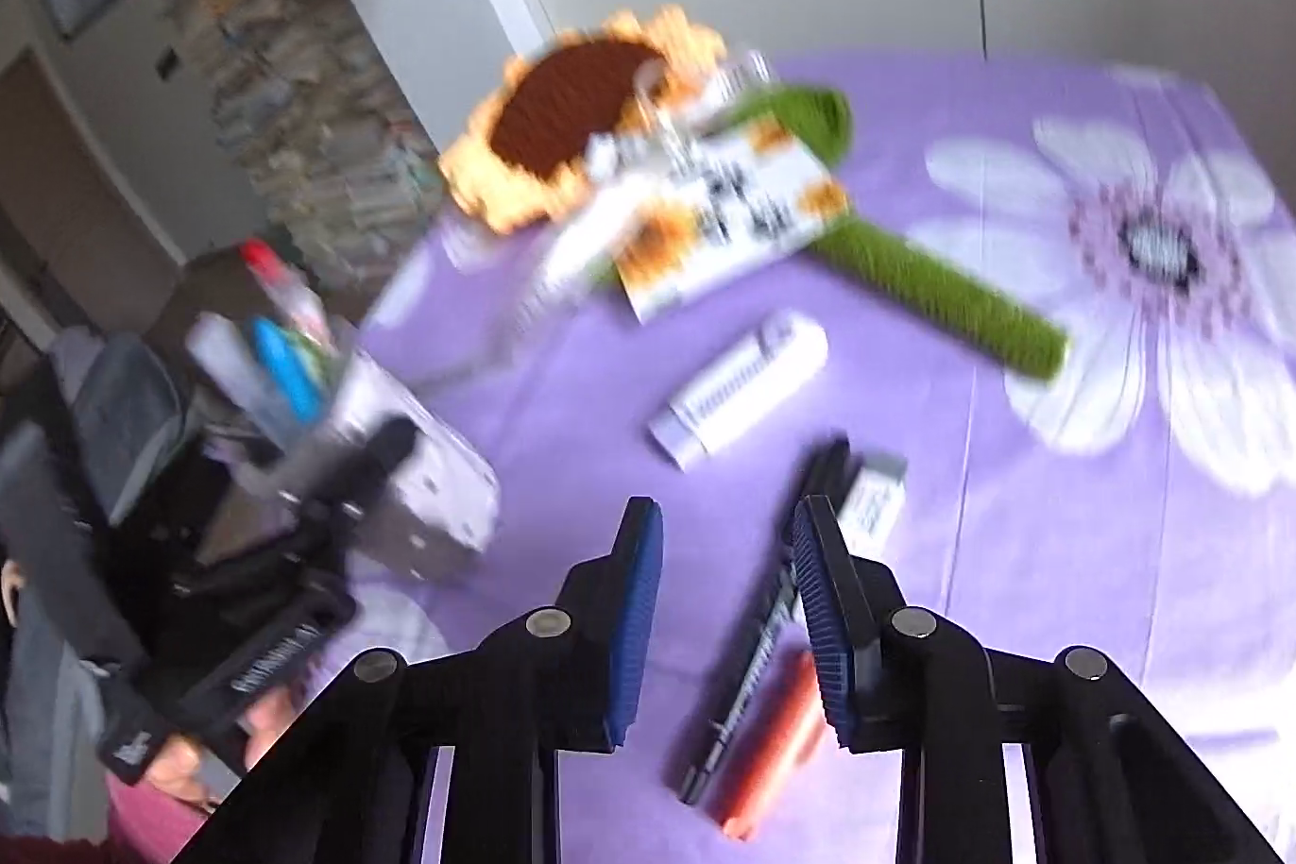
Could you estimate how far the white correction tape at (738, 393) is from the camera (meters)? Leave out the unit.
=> 0.219
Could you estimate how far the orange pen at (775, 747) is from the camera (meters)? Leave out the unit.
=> 0.144
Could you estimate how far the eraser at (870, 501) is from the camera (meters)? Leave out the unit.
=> 0.183
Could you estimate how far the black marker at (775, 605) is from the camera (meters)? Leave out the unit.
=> 0.175
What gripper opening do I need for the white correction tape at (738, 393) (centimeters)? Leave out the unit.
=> 3.0
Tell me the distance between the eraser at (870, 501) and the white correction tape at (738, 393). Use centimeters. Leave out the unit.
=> 6.6
